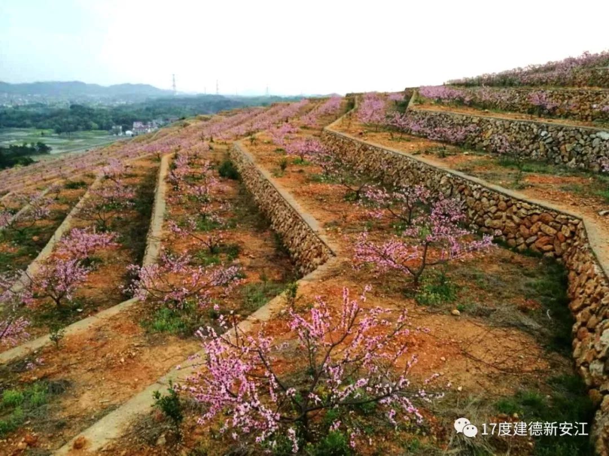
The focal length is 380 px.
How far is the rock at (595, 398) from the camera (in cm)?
523.6
